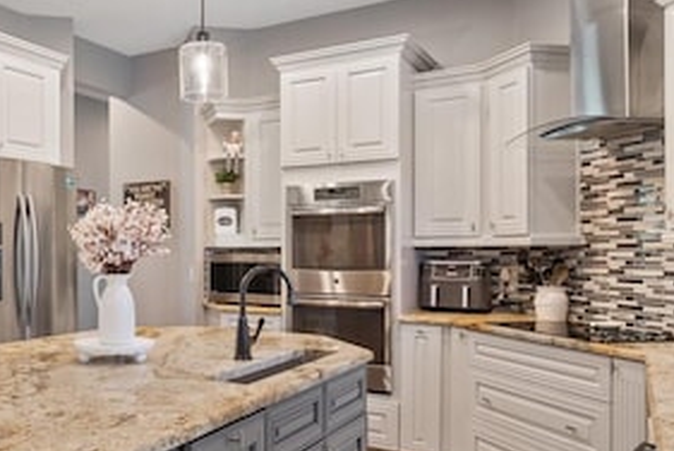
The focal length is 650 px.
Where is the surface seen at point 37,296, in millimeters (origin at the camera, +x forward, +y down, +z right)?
(3472, 412, -1755)

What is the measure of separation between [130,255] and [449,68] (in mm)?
3008

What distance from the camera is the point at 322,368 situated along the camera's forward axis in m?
2.11

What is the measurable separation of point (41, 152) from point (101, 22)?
1.43 meters

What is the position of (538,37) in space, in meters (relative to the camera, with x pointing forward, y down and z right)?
(4.40, -1.13, 1.14)

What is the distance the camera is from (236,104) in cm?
478

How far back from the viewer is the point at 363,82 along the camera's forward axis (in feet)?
13.9

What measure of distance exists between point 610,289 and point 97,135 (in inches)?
166

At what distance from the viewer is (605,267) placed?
3.94m

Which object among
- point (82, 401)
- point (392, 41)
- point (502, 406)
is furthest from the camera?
point (392, 41)

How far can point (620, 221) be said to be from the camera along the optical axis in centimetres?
388

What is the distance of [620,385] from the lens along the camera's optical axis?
2.89 m

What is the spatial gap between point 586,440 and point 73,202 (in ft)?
9.92

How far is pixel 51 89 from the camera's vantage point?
12.8ft

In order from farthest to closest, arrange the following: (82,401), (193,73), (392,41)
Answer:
1. (392,41)
2. (193,73)
3. (82,401)

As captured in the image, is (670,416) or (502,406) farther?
(502,406)

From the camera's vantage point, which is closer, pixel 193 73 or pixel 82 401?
pixel 82 401

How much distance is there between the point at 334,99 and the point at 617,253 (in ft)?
5.93

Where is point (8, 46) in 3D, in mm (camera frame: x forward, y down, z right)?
(3583, -1078, -1967)

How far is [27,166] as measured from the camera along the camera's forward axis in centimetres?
346

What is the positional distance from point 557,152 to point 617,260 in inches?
26.7

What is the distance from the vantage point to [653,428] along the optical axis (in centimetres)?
164

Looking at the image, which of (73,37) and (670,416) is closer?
(670,416)
